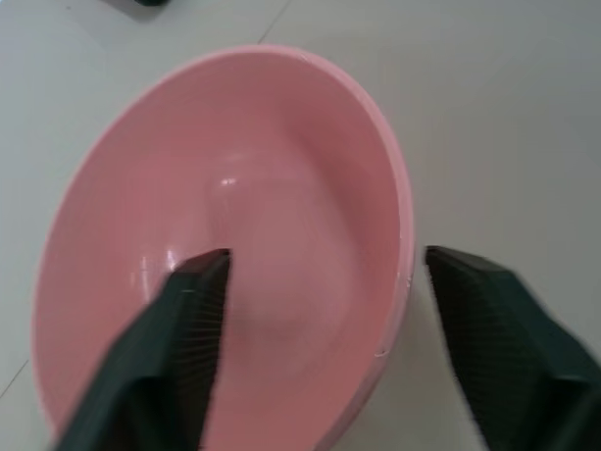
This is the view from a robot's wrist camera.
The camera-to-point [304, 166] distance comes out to 15.7 centimeters.
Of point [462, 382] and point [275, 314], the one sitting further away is point [275, 314].
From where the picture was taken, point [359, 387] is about 8.0 centimeters away.
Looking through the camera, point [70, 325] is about 15.5 centimeters away.
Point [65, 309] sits 15.6 centimeters from the camera.
